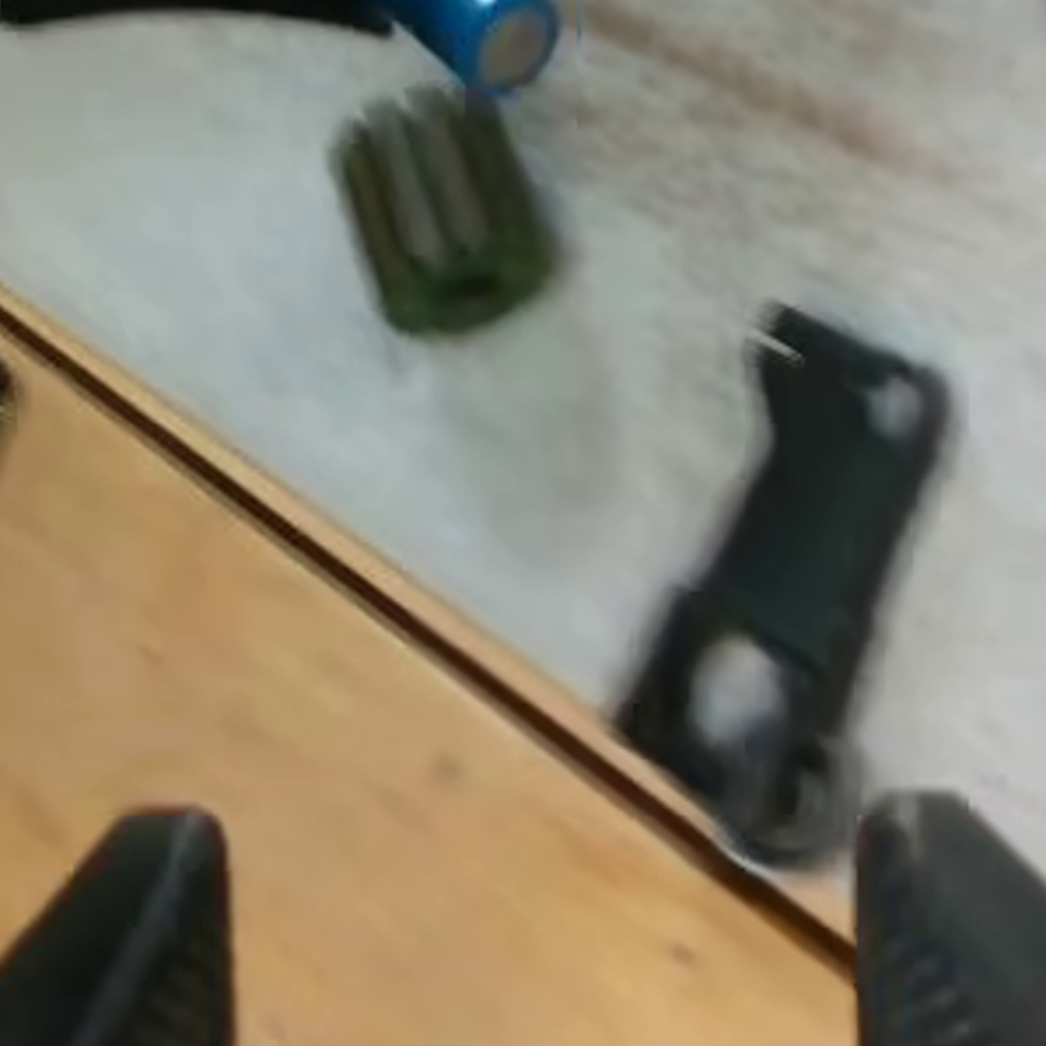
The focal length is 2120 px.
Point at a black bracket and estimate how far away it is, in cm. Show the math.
Location: (739, 697)
Edges: (717, 820), (884, 352)
Span in the image = √((884 - 717)² + (820 - 352)²) = 497 px
Physical span ≈ 9.3 cm
Distance from the camera = focal length · physical span / span in the image = 2120 · 9.3 / 497 = 39.7 cm
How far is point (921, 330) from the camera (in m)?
0.407
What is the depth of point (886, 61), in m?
0.424
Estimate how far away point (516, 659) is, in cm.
45.1
